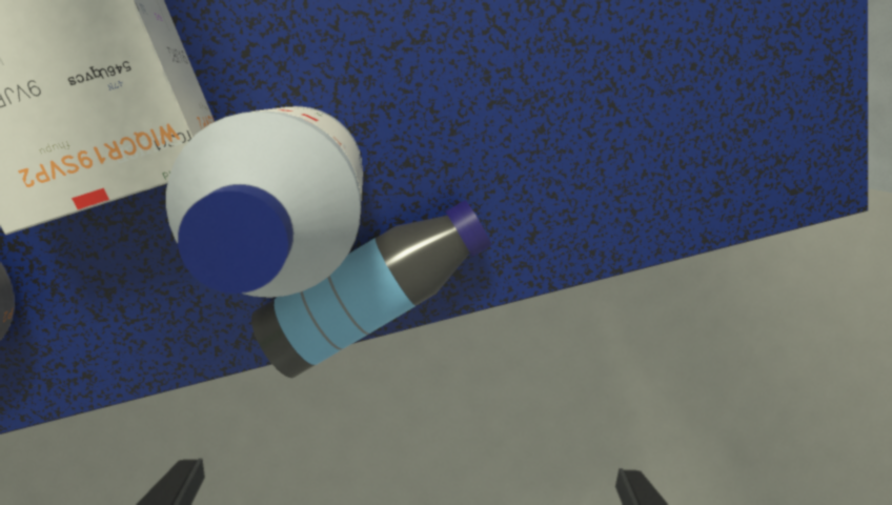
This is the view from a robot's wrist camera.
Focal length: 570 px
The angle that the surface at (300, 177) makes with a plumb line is 32 deg.
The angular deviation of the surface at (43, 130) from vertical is 90 deg.
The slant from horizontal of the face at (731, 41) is 0 deg.
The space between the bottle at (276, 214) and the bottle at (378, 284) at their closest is 17 millimetres.
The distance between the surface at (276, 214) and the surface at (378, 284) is 146 millimetres.
